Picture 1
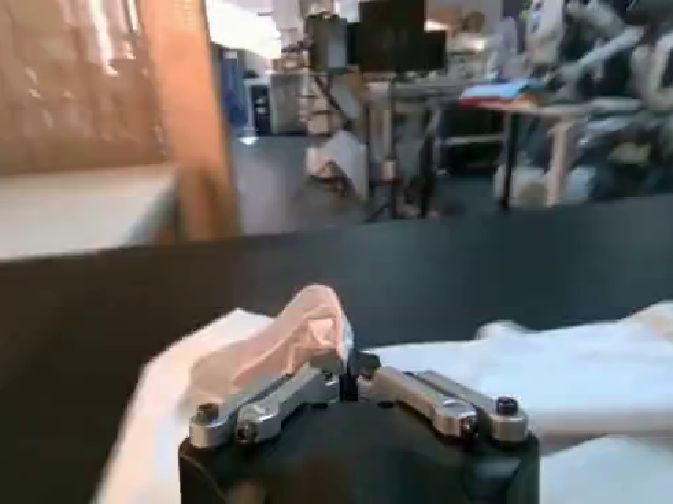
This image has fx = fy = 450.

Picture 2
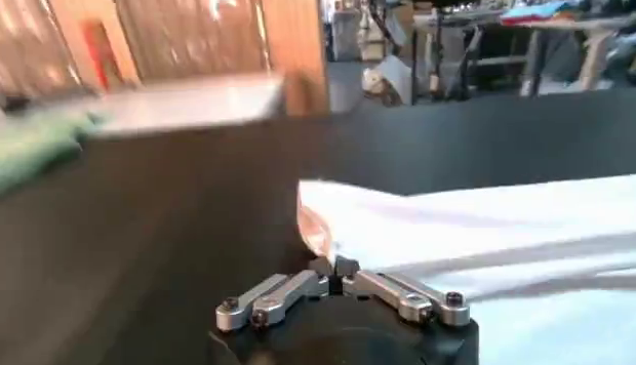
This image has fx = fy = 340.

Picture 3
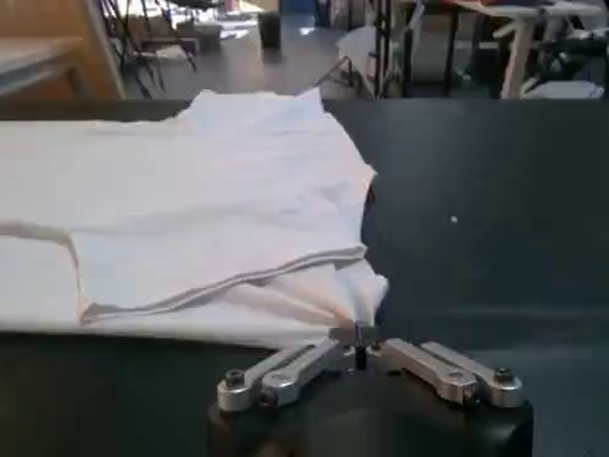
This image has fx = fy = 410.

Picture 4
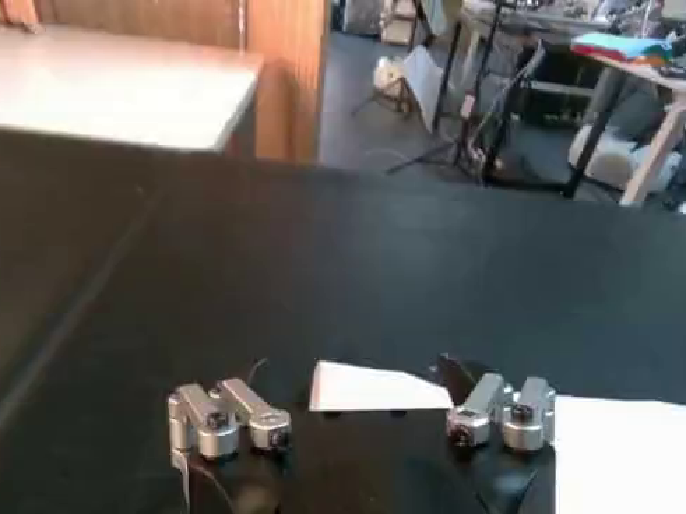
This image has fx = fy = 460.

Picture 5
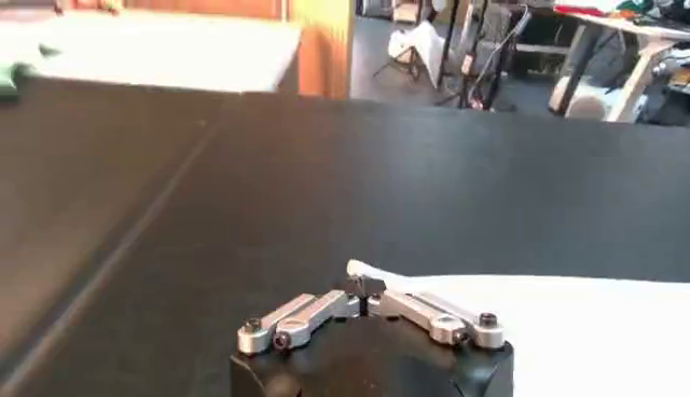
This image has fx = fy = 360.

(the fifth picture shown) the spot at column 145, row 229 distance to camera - 0.275 meters.
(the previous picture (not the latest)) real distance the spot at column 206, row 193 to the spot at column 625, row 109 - 3.337 meters.
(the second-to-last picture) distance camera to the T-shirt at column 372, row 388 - 0.300 meters.
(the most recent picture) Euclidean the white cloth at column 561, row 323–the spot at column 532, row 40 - 4.137 meters.
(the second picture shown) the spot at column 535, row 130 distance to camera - 0.448 meters.
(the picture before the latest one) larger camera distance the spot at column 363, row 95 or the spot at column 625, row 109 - The spot at column 363, row 95.
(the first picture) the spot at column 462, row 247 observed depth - 0.558 meters.
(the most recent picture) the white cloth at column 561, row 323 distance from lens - 0.221 meters.
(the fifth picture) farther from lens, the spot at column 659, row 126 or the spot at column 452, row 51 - The spot at column 452, row 51.
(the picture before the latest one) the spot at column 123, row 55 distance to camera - 0.925 meters.
